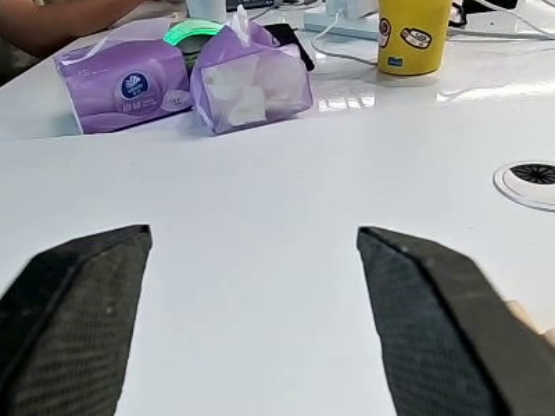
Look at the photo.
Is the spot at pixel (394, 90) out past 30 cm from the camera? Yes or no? yes
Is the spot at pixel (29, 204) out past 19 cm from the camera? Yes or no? yes
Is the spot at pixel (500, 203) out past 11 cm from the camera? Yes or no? yes
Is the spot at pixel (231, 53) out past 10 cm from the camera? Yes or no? yes
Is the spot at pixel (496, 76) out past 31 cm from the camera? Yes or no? yes
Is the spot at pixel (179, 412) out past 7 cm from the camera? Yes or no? yes
